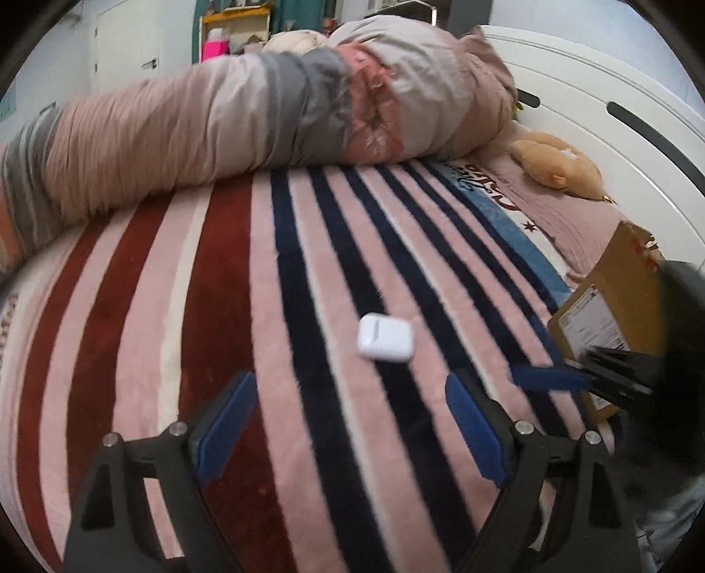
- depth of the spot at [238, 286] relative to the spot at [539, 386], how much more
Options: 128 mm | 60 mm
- 128 mm
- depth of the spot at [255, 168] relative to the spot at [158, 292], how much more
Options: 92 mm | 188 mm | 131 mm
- 188 mm
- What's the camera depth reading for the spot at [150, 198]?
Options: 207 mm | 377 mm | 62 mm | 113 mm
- 377 mm
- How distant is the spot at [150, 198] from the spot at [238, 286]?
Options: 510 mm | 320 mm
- 320 mm
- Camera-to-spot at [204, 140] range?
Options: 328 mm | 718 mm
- 328 mm
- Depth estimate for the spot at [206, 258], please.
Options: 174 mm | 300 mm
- 300 mm
